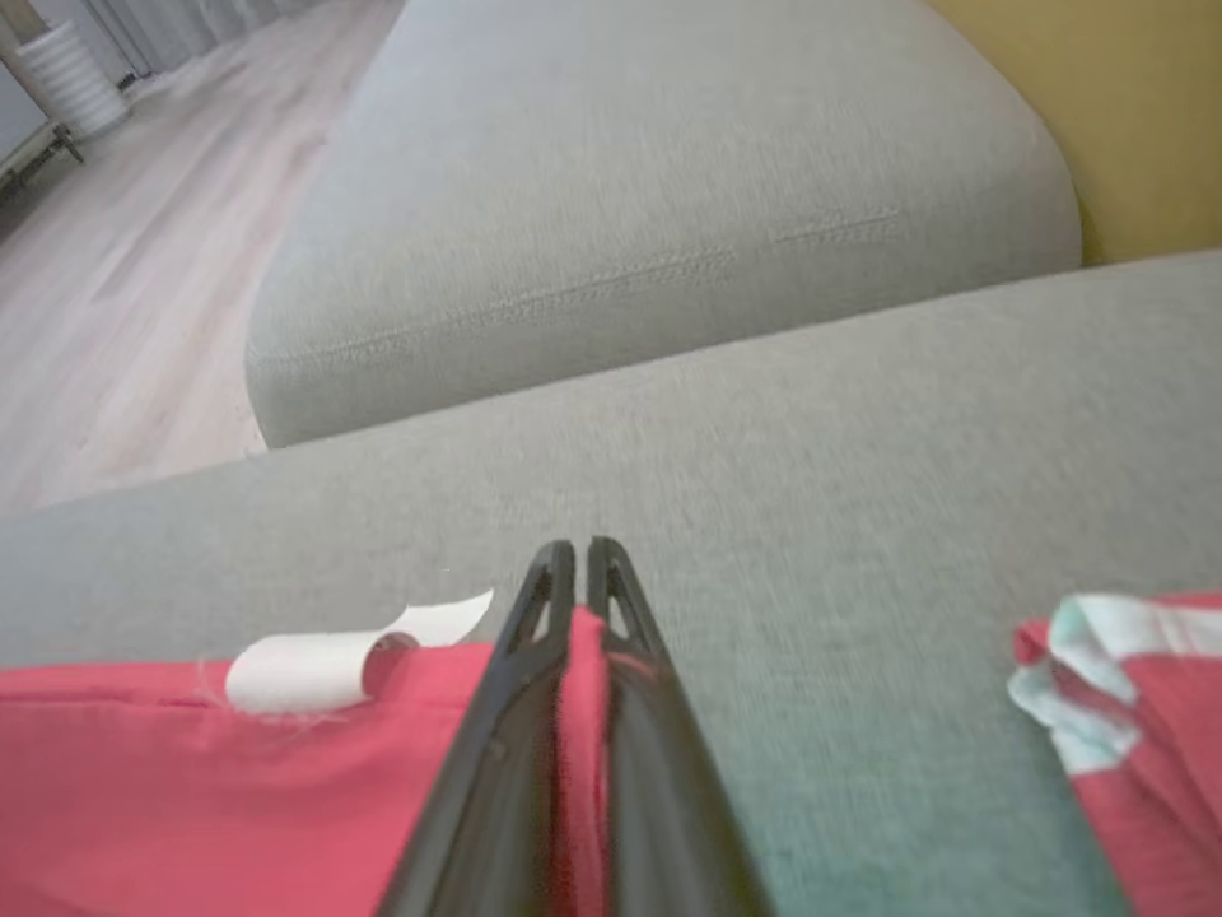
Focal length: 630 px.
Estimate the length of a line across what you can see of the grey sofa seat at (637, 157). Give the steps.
Real size ≈ 49.4 cm
Edges: (286, 237), (1000, 76)
Size in the image = √((1000 - 286)² + (237 - 76)²) = 732 px
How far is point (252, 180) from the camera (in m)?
1.612
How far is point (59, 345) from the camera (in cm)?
135.6
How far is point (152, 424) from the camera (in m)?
1.049
